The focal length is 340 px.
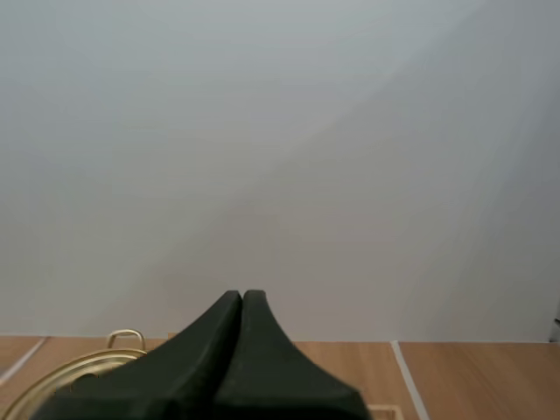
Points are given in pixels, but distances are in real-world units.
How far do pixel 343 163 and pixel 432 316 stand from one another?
11.92 inches

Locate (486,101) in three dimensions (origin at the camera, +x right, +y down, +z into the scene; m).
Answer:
(0.274, -0.149, 0.450)

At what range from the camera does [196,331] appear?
3.26 inches

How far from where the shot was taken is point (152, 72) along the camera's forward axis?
45.7cm

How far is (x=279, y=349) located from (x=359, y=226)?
458mm

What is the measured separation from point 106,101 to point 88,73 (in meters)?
0.04

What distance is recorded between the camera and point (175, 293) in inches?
22.58

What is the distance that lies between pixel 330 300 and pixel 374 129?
0.28 metres

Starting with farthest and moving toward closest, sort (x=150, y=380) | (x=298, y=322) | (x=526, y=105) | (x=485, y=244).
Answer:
(x=298, y=322), (x=485, y=244), (x=526, y=105), (x=150, y=380)

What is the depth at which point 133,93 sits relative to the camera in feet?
1.53

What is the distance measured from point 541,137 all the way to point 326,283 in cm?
36.8

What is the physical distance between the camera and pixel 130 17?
437 mm

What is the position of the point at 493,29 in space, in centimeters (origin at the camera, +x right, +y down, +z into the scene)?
(26.5, -23.2, 42.2)

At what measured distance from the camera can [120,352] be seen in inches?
18.11

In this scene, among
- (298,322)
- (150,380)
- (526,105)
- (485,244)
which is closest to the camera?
(150,380)

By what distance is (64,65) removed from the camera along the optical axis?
46.0 centimetres

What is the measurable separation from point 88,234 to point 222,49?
356 mm

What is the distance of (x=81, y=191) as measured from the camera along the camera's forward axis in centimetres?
51.9

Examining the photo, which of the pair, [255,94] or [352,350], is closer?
[255,94]

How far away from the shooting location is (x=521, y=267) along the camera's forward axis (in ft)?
1.73

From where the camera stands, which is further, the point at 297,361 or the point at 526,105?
the point at 526,105

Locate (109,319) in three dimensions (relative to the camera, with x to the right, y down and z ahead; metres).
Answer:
(-0.306, 0.189, 0.597)

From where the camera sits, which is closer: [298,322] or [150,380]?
[150,380]
